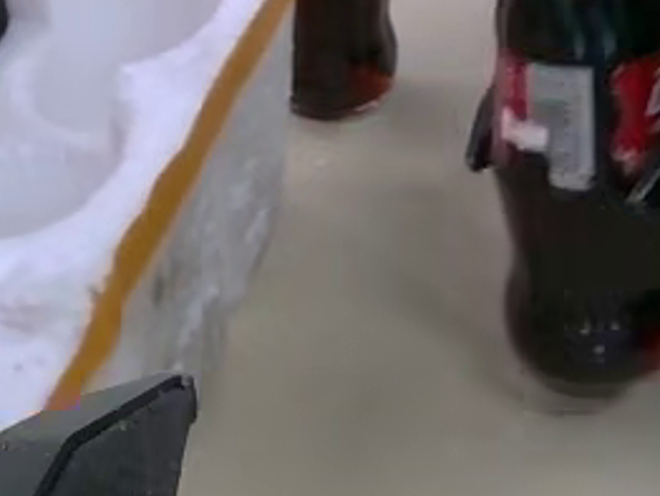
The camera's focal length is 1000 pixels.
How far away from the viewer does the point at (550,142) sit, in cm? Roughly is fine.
26 centimetres
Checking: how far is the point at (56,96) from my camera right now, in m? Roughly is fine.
0.32 metres
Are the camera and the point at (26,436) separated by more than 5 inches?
no
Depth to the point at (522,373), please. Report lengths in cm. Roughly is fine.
32 centimetres
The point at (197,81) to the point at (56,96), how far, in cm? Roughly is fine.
6 centimetres
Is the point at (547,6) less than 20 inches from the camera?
yes
